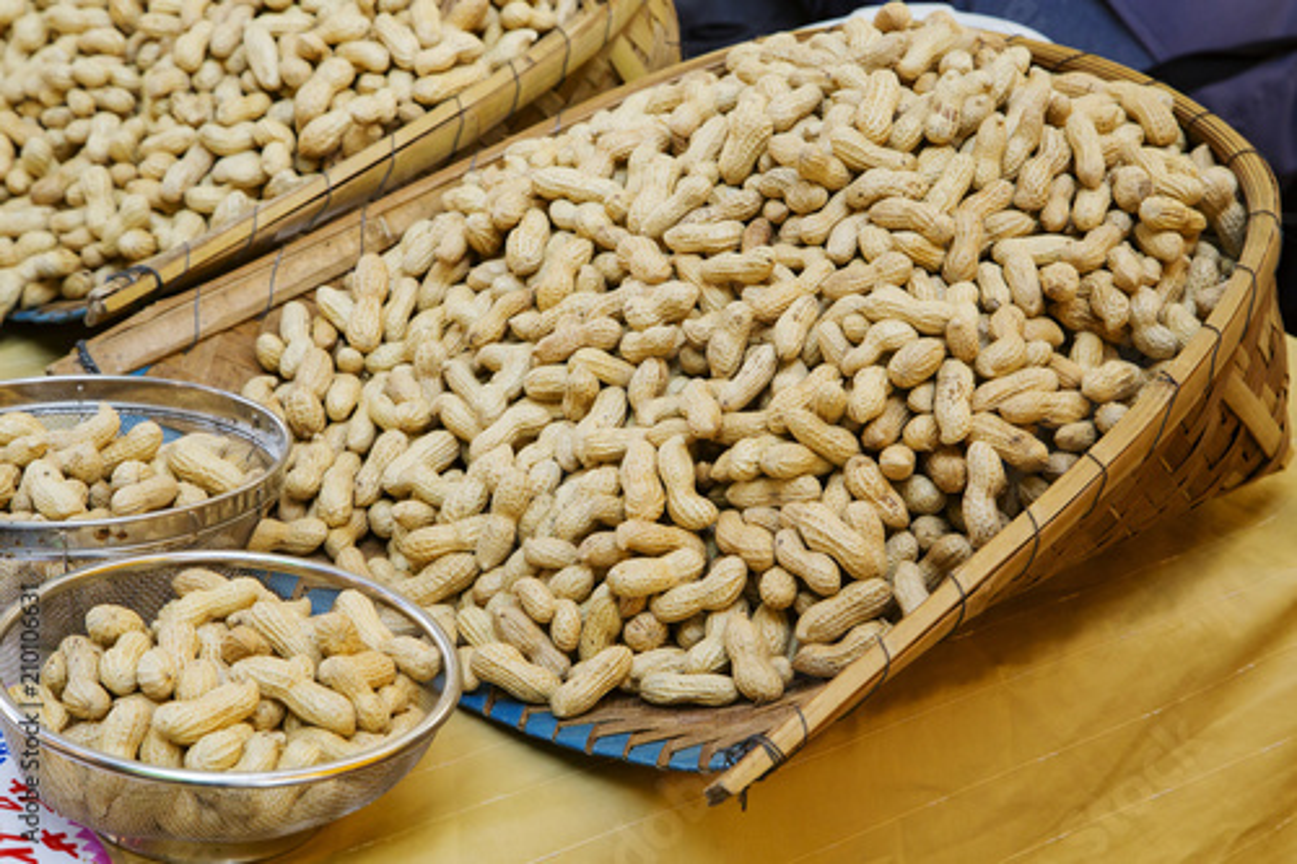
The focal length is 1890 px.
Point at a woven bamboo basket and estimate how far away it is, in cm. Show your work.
Pixel: (1062, 530)
Opposite edges: (66, 364), (1280, 457)
Apparent span = √((1280 - 66)² + (457 - 364)²) = 1218 px
Actual span ≈ 52.0 cm
Depth = focal length · actual span / apparent span = 1890 · 52.0 / 1218 = 80.7 cm
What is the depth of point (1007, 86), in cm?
92.9
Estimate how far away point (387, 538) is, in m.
0.895
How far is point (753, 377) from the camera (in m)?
0.835
